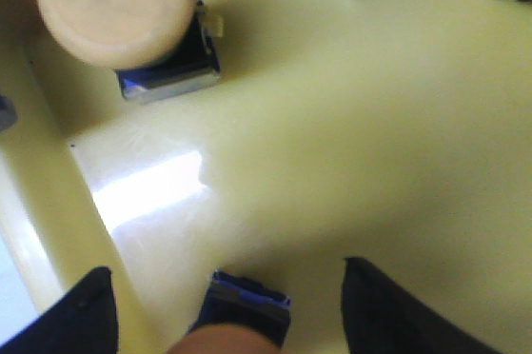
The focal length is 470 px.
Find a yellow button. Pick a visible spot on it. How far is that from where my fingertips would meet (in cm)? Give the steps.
Where the fingertips would meet: pixel (236, 299), depth ~ 11.7 cm
Yellow button: pixel (118, 9), depth ~ 11.2 cm
Ahead = object depth - fingertip depth = 11.2 - 11.7 = -0.5 cm
Right of the fingertips ~ -2.8 cm
Down from the fingertips ~ -7.0 cm
Straight-line distance = sqrt(ahead**2 + right**2 + down**2) = sqrt((-0.5)**2 + (-2.8)**2 + (-7.0)**2) = 7.6 cm
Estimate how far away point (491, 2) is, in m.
0.182
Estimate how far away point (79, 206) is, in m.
0.183
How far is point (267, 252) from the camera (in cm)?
18.6
